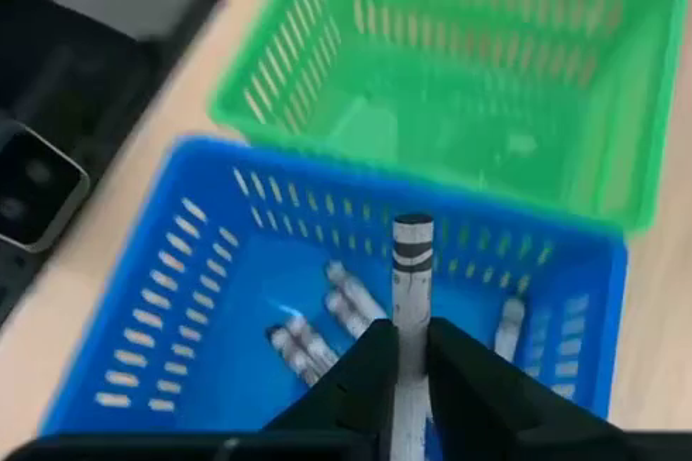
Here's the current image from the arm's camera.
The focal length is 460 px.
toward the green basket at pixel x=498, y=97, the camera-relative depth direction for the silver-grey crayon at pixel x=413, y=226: farther
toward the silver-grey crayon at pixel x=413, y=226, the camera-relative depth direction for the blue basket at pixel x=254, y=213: closer
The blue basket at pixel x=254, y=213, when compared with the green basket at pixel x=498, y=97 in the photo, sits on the left.
